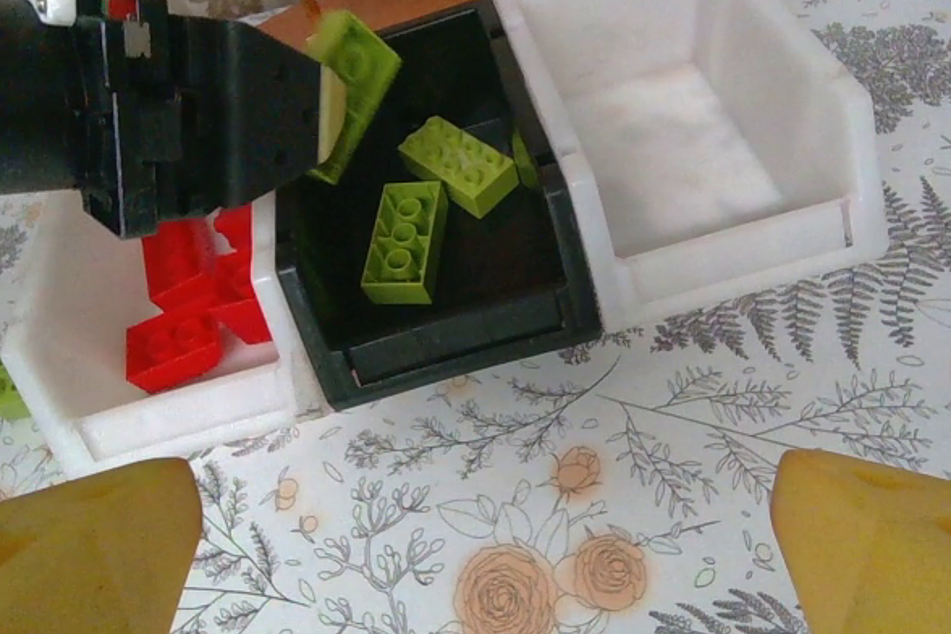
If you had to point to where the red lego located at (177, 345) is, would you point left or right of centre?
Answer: Left
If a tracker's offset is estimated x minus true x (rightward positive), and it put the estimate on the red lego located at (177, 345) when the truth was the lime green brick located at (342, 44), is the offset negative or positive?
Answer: Negative
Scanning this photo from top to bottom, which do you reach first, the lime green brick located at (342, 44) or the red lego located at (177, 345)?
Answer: The lime green brick
